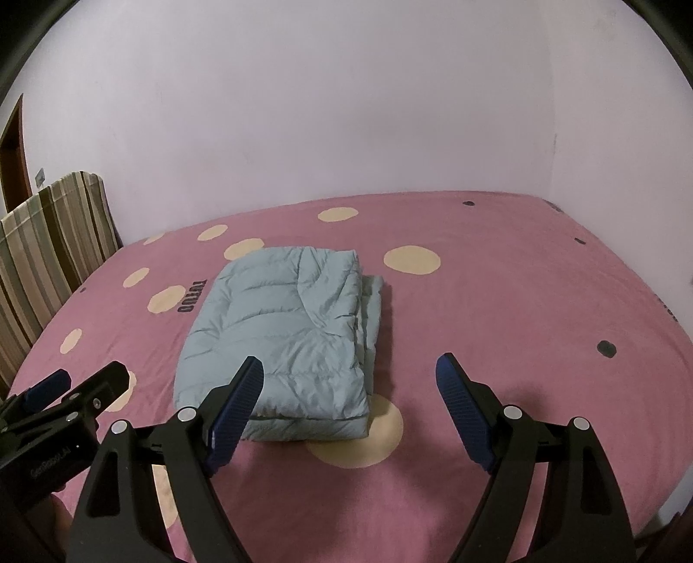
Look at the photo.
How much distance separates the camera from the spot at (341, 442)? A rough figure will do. 9in.
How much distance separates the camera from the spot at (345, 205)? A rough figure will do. 30in.
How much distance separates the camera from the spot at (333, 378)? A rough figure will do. 9in.
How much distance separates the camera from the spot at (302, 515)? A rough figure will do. 7in.
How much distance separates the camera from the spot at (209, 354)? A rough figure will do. 10in.
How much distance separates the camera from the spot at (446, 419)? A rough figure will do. 10in.
